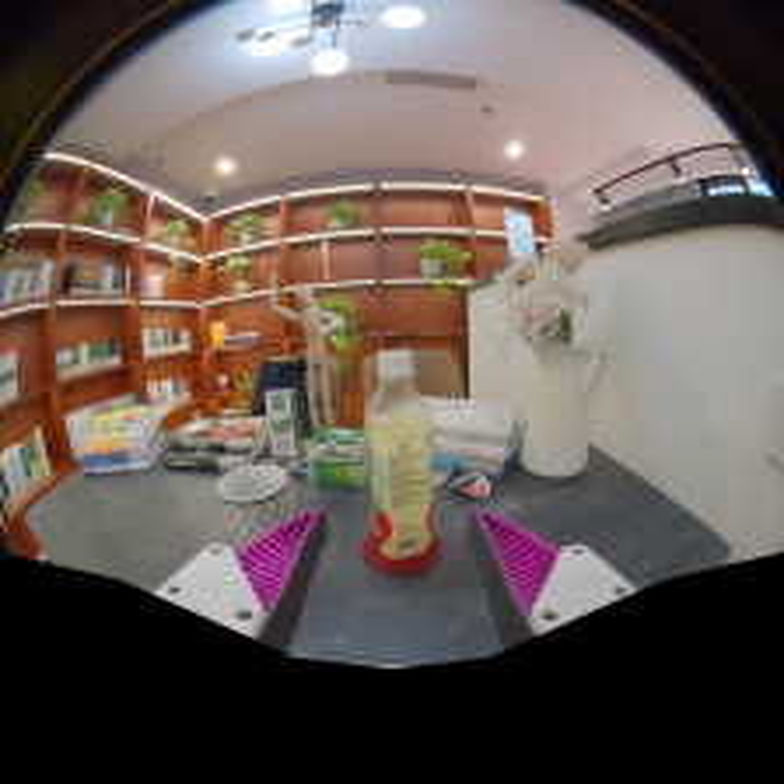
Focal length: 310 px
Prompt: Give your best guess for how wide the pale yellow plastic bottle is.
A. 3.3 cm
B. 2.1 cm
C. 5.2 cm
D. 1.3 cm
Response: C.

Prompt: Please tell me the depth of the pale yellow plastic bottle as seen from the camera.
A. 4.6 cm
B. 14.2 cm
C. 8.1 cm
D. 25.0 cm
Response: D.

